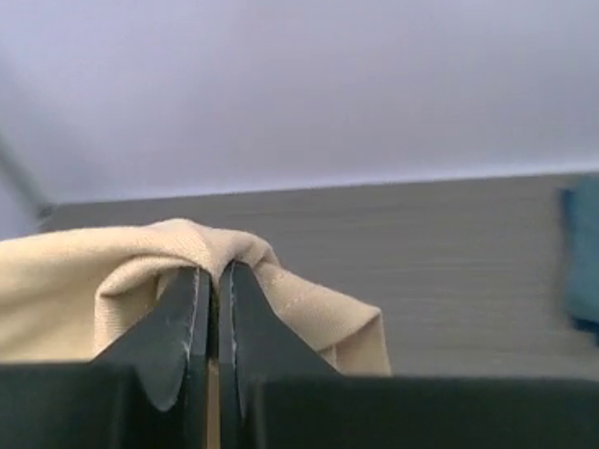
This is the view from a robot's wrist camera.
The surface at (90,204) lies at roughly 1.094 m from the camera.
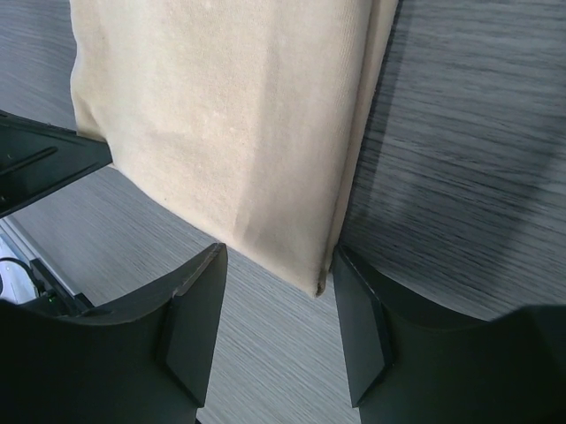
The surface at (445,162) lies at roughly 0.114 m from the camera.
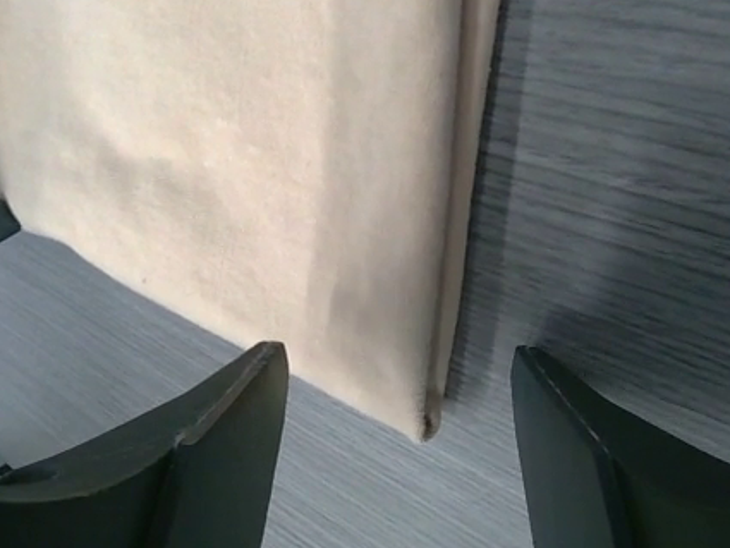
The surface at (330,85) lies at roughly 0.149 m from the camera.
